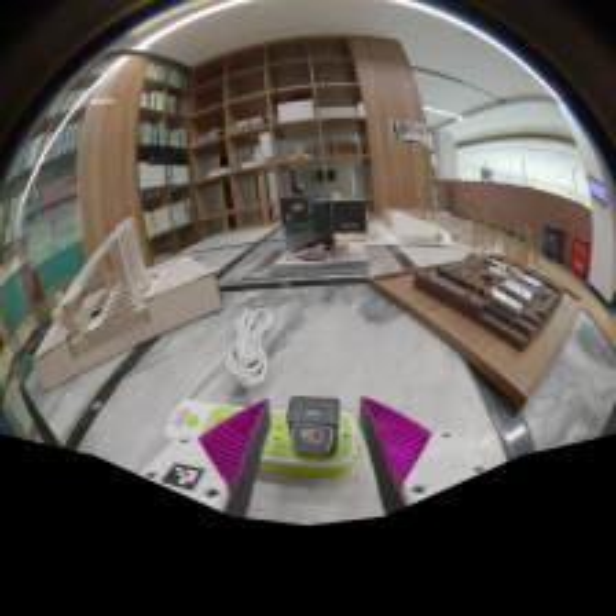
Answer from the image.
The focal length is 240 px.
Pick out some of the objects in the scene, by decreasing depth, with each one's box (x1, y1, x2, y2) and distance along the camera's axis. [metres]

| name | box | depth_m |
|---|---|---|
| book | [258, 132, 272, 160] | 2.207 |
| white architectural model | [385, 209, 451, 245] | 1.025 |
| black box | [311, 198, 333, 245] | 0.644 |
| black box | [333, 198, 368, 234] | 0.638 |
| coiled white cable | [187, 308, 272, 399] | 0.298 |
| black box | [286, 396, 341, 454] | 0.156 |

